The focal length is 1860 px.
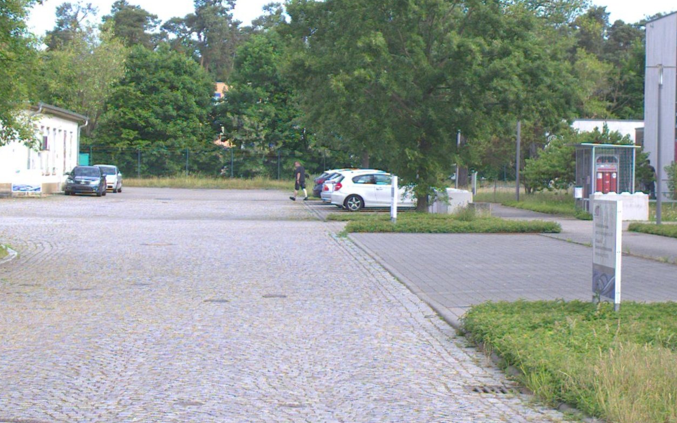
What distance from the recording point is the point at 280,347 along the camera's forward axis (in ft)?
55.0

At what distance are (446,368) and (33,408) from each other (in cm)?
445

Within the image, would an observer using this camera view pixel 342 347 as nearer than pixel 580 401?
No

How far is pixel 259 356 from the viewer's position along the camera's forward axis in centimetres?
1584

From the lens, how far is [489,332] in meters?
17.8

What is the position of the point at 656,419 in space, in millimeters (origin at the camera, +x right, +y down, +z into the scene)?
(1883, 1226, 11062)

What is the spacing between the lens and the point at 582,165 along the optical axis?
6882cm

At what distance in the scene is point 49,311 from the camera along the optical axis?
2041cm

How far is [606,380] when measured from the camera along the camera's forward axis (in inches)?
500

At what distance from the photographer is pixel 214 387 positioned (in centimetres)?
1351

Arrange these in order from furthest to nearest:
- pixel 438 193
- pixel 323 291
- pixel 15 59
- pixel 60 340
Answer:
pixel 438 193
pixel 15 59
pixel 323 291
pixel 60 340

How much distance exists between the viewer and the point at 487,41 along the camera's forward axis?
5234 cm

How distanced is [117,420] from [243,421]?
817mm

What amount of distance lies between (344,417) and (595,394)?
1797 mm

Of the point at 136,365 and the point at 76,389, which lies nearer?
the point at 76,389

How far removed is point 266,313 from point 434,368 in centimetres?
511

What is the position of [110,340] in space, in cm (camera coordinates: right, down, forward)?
(-208, 117, 1688)

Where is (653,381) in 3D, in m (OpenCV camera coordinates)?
(1.90, 1.01, 11.24)

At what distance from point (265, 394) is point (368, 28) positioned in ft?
136

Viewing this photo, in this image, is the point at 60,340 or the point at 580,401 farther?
the point at 60,340

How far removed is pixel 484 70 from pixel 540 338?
3716 cm

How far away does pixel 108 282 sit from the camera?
25.1 metres

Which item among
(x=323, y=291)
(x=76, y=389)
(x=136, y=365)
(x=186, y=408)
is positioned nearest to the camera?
(x=186, y=408)
